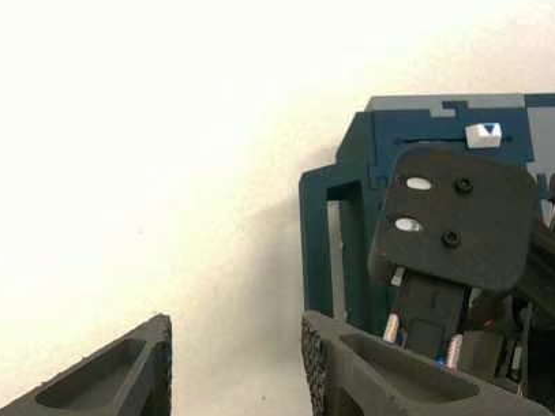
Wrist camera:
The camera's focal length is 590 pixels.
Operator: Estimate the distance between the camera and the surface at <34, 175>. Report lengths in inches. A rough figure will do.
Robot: About 18 inches from the camera.
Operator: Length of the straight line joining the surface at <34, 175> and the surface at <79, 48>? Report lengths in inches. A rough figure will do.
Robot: It's about 5 inches.
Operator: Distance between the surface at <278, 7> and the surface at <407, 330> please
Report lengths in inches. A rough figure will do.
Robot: approx 15 inches
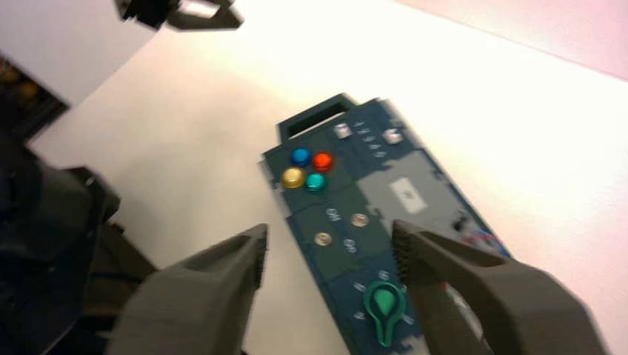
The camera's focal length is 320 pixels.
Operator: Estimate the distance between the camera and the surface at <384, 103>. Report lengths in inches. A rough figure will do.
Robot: About 19 inches from the camera.
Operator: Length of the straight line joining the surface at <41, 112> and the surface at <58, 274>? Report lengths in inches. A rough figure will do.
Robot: It's about 18 inches.
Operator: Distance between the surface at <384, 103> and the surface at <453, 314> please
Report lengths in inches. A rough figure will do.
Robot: approx 16 inches
